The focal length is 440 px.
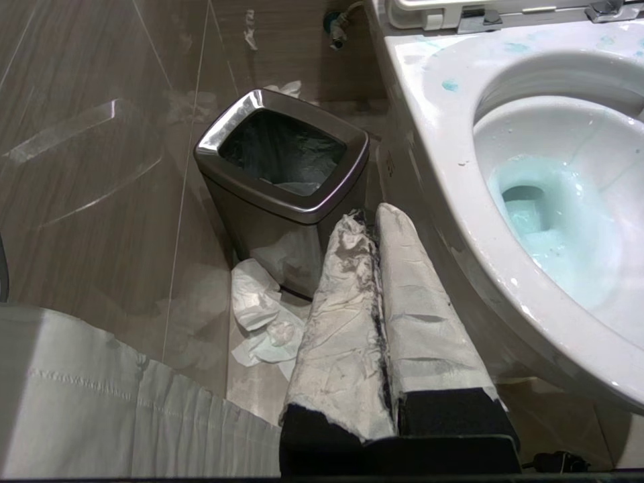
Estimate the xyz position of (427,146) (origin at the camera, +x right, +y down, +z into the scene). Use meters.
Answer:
(0.114, -0.101, 0.461)

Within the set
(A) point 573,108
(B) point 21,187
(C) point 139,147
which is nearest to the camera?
(B) point 21,187

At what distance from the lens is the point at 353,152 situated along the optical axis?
2.032ft

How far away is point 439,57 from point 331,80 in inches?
22.22

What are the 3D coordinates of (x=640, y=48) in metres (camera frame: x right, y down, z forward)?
(0.392, -0.237, 0.523)

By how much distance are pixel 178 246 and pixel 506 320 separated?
39.3 centimetres

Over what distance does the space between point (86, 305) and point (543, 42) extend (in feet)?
1.888

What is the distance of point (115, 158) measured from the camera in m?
0.406

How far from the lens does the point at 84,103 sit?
1.181ft

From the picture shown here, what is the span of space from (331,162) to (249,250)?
0.212 meters

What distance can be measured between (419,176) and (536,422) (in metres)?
0.495

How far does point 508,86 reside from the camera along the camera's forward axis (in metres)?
0.539

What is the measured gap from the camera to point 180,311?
0.539 metres

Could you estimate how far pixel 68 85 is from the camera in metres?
0.338

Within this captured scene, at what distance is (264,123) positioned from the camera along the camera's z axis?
69.4 cm

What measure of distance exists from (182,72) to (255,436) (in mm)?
508

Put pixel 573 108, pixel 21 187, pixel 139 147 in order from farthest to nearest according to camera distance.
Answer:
pixel 573 108 > pixel 139 147 > pixel 21 187

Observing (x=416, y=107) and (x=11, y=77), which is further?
(x=416, y=107)

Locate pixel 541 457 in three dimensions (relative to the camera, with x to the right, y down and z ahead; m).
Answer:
(0.344, 0.339, 0.662)

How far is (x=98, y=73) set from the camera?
0.388 meters

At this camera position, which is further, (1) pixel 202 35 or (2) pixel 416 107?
(1) pixel 202 35

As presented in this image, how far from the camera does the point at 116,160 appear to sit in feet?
1.330

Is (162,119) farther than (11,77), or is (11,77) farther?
(162,119)
